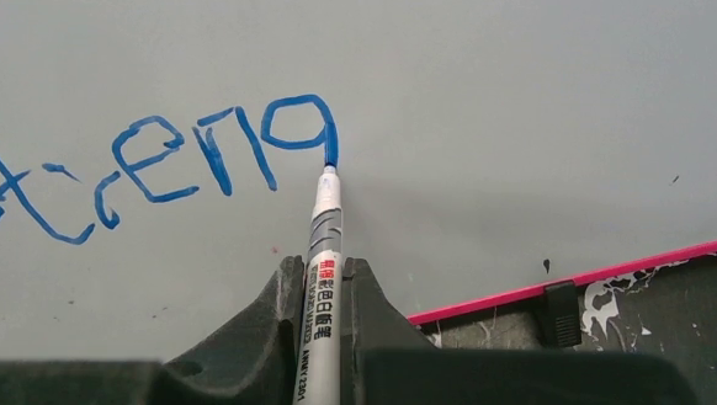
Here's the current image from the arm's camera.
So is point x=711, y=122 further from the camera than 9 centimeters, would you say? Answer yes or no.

yes

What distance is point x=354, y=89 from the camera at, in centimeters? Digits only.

18.4

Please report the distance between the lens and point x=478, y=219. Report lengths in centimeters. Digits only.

21.5

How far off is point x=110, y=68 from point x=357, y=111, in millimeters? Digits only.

83

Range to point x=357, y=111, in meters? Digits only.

0.188

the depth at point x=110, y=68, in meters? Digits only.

0.173

